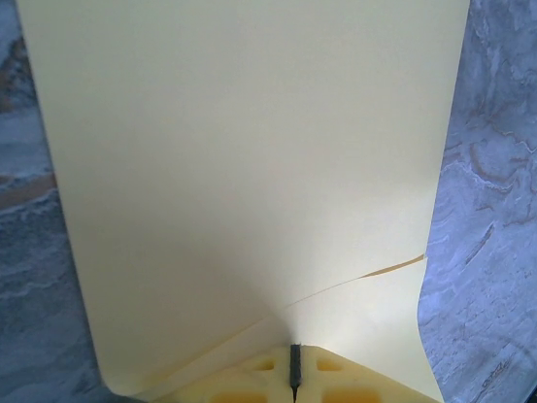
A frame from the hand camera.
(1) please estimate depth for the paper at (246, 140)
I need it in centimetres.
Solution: 6.9
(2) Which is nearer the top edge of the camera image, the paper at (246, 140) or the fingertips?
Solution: the paper at (246, 140)
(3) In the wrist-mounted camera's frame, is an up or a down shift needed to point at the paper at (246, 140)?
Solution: up
